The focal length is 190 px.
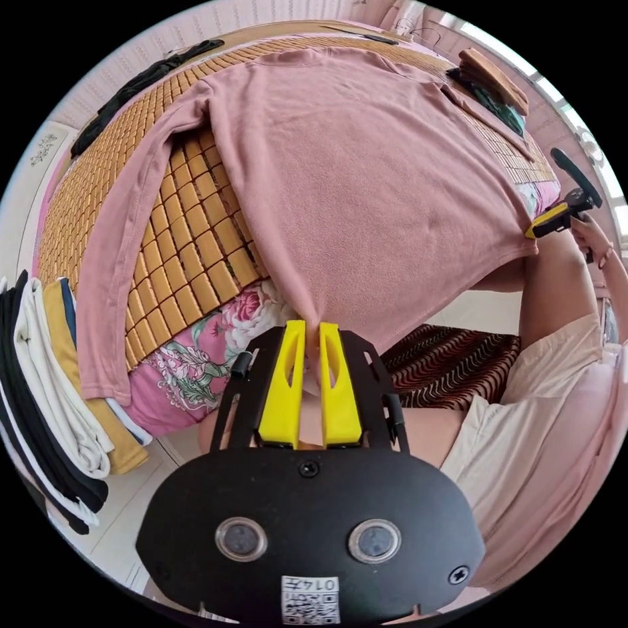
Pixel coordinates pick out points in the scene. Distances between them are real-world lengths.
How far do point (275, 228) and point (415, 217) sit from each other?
0.456 ft

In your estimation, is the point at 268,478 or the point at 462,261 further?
the point at 462,261

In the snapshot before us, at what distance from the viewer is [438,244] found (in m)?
0.166

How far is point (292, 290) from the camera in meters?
0.151

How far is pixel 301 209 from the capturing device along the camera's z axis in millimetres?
157

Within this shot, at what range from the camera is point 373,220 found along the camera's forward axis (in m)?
0.160

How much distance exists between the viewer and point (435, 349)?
0.364 meters

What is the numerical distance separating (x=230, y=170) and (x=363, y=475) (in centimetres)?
23.9

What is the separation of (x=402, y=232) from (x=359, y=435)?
176 mm

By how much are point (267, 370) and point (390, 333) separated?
139mm

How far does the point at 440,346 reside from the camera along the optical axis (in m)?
0.365

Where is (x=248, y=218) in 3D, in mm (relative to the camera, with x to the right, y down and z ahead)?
(-57, -84, 147)

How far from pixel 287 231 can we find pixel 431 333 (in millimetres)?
467

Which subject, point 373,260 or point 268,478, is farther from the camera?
point 373,260

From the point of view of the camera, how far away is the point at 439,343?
0.377 meters

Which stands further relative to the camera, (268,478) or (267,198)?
(267,198)

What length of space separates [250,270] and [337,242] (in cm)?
8.0

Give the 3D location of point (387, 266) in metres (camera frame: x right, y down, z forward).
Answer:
(0.068, -0.045, 0.165)

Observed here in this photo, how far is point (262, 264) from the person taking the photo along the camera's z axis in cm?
15.8

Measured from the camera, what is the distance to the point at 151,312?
0.155 m

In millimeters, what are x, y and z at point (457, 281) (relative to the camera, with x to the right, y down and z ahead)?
(167, -39, 181)
